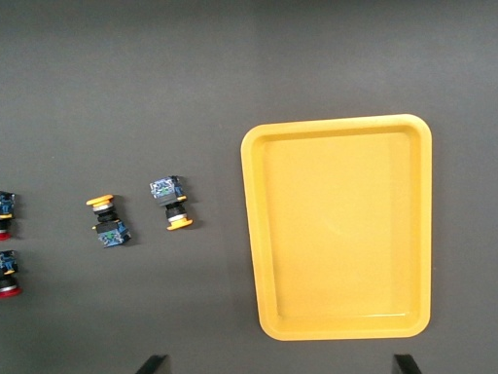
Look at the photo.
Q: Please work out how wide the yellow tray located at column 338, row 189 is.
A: 26.2 centimetres.
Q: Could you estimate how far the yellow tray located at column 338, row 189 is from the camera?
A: 56.3 centimetres.
